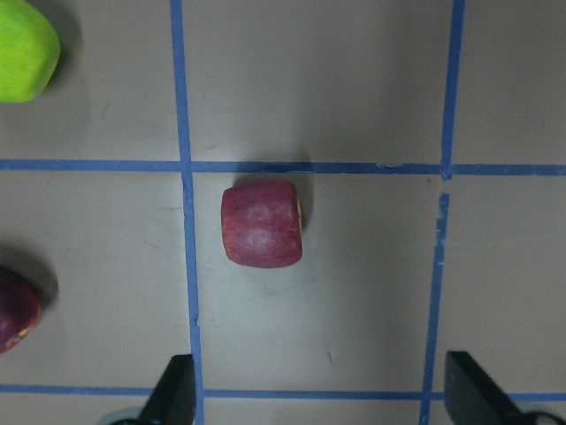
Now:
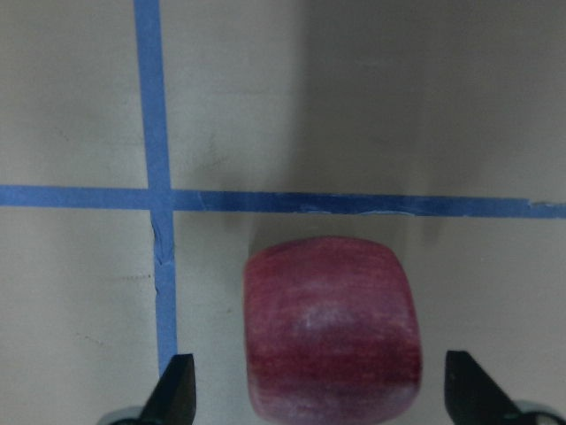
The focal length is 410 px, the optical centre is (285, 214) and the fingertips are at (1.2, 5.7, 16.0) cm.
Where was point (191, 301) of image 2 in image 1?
[202, 222]
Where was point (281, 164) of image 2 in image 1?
[244, 147]
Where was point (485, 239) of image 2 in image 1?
[356, 186]
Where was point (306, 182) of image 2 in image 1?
[258, 156]
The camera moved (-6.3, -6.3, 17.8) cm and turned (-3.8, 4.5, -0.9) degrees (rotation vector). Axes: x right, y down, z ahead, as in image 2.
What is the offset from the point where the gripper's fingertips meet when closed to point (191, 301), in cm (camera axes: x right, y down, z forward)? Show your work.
Same point in image 1: (202, 222)
Lens distortion: small
With the camera's turn undone = (202, 222) rotated by (3.8, -4.5, 0.9) degrees = (168, 193)
Parallax in y = 193 - 301 = -108 px
Pixels from centre = 193 - 214 = -21 px
Depth = (focal length * move down - pixels from centre * move ahead) / parallax = (410 * (-6.3) - (-21) * 17.8) / (-108) = (-2583 - (-373.8)) / (-108) = -2209.2 / (-108) = 20.5 cm
Right of the camera = (x - centre x) * depth / focal length = (191 - 285) * 20.5 / 410 = -4.7 cm
Down from the camera = (y - centre y) * depth / focal length = (301 - 214) * 20.5 / 410 = 4.3 cm
Offset = (right, down, depth) - fingertips = (-4.7, 4.3, 20.5) - (1.2, 5.7, 16.0) = (-5.9, -1.4, 4.5) cm
Is that point where the fingertips would close? no
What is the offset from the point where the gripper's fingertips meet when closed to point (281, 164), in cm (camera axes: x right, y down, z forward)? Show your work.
Same point in image 1: (244, 147)
Lens distortion: small
With the camera's turn undone = (244, 147) rotated by (3.8, -4.5, 0.9) degrees = (212, 117)
Parallax in x = 212 - 281 = -69 px
Pixels from centre = 212 - 285 = -73 px
Depth = (focal length * move right - pixels from centre * move ahead) / parallax = (410 * (-6.3) - (-73) * 17.8) / (-69) = (-2583 - (-1299.4)) / (-69) = -1283.6 / (-69) = 18.6 cm
Right of the camera = (x - centre x) * depth / focal length = (281 - 285) * 18.6 / 410 = -0.2 cm
Down from the camera = (y - centre y) * depth / focal length = (164 - 214) * 18.6 / 410 = -2.3 cm
Offset = (right, down, depth) - fingertips = (-0.2, -2.3, 18.6) - (1.2, 5.7, 16.0) = (-1.4, -8.0, 2.6) cm
Is that point where the fingertips would close? no
